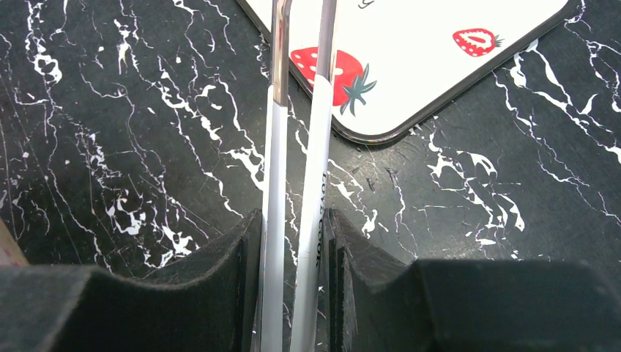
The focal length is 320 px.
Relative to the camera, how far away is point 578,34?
291 mm

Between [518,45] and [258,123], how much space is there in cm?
24.7

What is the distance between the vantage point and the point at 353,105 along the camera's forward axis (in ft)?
0.981

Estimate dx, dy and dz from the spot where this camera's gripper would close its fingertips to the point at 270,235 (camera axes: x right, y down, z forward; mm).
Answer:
(-12, 11, 11)

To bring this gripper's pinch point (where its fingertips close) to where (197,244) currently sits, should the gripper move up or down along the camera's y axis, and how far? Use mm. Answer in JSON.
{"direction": "down", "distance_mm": 44}

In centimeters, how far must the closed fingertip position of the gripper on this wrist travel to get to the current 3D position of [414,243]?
17.0

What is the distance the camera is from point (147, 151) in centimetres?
31.7

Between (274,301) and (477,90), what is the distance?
262 millimetres

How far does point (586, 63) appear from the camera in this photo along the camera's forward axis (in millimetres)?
287

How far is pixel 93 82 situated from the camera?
33.4cm

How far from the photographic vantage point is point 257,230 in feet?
0.430

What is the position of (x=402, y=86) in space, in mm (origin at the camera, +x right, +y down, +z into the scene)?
(86, -87, 297)

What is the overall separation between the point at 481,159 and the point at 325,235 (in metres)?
0.208

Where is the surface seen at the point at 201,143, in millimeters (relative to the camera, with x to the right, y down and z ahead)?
(-108, -35, 313)

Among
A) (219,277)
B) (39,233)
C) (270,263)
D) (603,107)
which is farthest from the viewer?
(39,233)

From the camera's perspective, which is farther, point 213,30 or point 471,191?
point 213,30

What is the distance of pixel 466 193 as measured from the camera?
282 mm

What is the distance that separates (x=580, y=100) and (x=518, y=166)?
0.083 metres

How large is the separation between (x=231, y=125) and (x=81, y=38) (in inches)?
7.94

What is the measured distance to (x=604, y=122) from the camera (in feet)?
0.914

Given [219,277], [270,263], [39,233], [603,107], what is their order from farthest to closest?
[39,233], [603,107], [270,263], [219,277]

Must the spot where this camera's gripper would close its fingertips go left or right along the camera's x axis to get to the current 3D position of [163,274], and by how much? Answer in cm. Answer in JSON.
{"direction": "left", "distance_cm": 2.8}

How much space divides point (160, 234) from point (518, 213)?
329 millimetres

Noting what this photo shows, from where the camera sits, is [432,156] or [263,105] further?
[263,105]

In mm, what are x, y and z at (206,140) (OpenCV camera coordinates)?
(-102, -38, 312)

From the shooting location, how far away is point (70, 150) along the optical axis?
325 millimetres

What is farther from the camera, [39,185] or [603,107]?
[39,185]
